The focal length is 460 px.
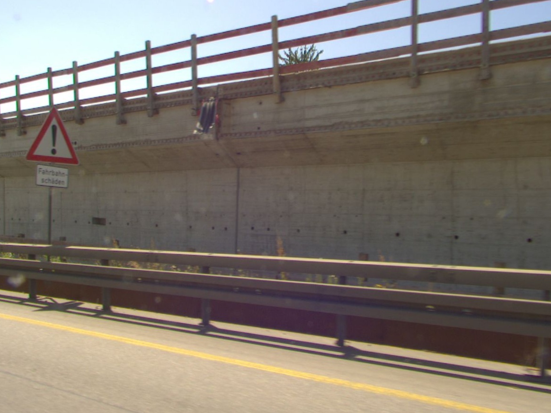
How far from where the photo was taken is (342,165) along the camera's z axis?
10143mm

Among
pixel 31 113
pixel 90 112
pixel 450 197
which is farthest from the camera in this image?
pixel 31 113

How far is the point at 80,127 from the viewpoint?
1263cm

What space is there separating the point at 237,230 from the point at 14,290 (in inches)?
202

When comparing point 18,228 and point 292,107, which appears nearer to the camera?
point 292,107

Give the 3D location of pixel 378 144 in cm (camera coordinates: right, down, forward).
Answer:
(199, -116, 914)

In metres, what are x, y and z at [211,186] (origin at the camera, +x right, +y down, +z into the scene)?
(-1.64, -0.50, 11.78)

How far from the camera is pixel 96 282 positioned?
6.91 m

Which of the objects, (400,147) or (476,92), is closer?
(476,92)

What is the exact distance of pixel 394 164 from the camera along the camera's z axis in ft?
31.5

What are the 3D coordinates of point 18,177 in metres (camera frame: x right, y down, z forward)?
(-9.02, -0.98, 15.84)

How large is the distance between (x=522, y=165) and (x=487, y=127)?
1.17 m

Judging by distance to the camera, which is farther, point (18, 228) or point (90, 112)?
point (18, 228)

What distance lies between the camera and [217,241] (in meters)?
11.7

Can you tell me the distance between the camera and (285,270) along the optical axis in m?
5.66

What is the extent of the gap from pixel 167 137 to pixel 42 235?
23.4 feet

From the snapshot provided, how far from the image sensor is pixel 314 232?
34.5ft

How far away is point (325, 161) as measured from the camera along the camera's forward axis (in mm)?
10190

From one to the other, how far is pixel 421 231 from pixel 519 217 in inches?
67.6

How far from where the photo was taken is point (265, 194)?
11.0m

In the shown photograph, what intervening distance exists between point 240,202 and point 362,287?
402 centimetres

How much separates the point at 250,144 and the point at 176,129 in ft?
6.47

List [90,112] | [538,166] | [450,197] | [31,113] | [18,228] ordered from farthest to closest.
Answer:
[18,228] → [31,113] → [90,112] → [450,197] → [538,166]
